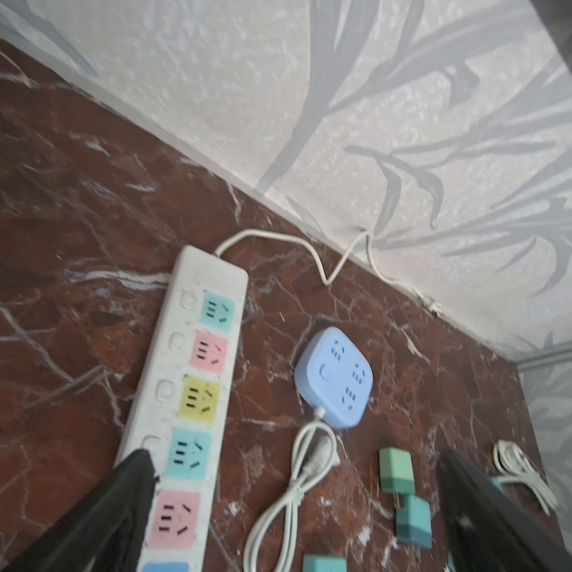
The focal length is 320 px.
> From the camera's view, does putting your hand on the right side of the teal plug @ (413,515) and pushing move the teal plug @ (413,515) toward the blue square socket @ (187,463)?
[A] no [B] yes
[B]
> If the gripper pushed the pale blue socket hub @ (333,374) sideways away from itself, which way would the pale blue socket hub slide, right or left, from the camera's view?
[A] left [B] right
[B]
> In top-left-origin pixel coordinates, is the y of the pale blue socket hub minus the y of the teal plug @ (413,515) positive or negative?
[A] positive [B] negative
[B]
> If a robot that mixes up left and right were told to grab the one on the left in this view, which of the green plug @ (397,473) or the blue square socket would it grab?
[A] the green plug [B] the blue square socket
[A]
> To touch the pale blue socket hub, would the camera have to travel farther than the blue square socket is from it?
[A] no [B] yes
[B]
> A laser rangefinder at the camera fires one pulse that strikes both the green plug @ (397,473) and the blue square socket. Does the reflection off the green plug @ (397,473) come back later?
[A] no [B] yes
[B]
